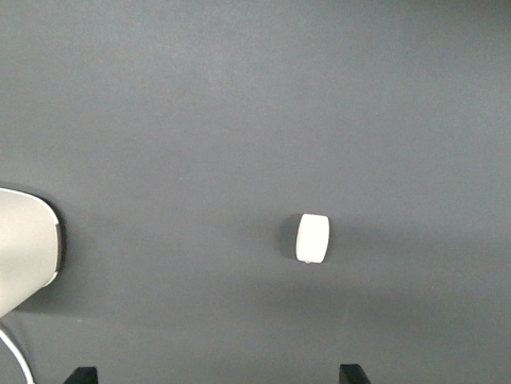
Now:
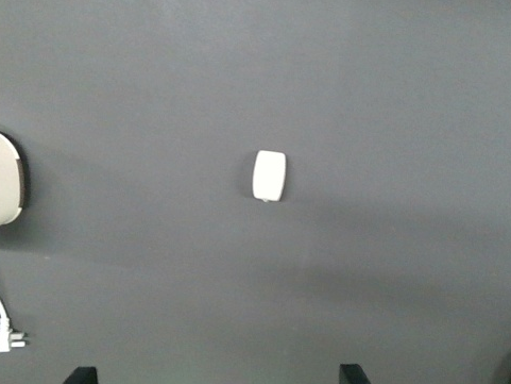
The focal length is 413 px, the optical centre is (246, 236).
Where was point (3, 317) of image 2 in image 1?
[30, 383]
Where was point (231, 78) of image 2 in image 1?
[274, 144]
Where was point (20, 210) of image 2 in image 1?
[56, 274]
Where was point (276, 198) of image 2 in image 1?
[320, 260]
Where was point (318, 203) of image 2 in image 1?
[359, 263]
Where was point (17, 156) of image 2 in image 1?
[56, 221]
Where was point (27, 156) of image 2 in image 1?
[64, 220]
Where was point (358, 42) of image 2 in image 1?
[399, 111]
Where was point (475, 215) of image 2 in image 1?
out of view
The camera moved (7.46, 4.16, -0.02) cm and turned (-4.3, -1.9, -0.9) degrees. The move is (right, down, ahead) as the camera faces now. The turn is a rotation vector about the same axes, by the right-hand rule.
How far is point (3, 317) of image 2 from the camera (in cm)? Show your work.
In image 1: (30, 383)
Lens distortion: small
Corrected for the turn = (30, 383) rotated by (4.3, 1.9, 0.9) degrees = (50, 344)
Shift in x = 50 − 3 = 47 px
Pixels from centre = 50 − 246 = -196 px
Depth = (focal length × move right − pixels from centre × move ahead) ÷ shift = (413 × 7.46 − (-196) × (-0.02)) ÷ 47 = (3080.98 − 3.92) ÷ 47 = 3077.06 ÷ 47 = 65.5 cm
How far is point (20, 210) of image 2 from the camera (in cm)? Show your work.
In image 1: (56, 274)
Lens distortion: small
Corrected for the turn = (56, 274) rotated by (4.3, 1.9, 0.9) degrees = (73, 240)
Shift in x = 73 − 20 = 53 px
Pixels from centre = 73 − 246 = -173 px
Depth = (focal length × move right − pixels from centre × move ahead) ÷ shift = (413 × 7.46 − (-173) × (-0.02)) ÷ 53 = (3080.98 − 3.46) ÷ 53 = 3077.52 ÷ 53 = 58.1 cm
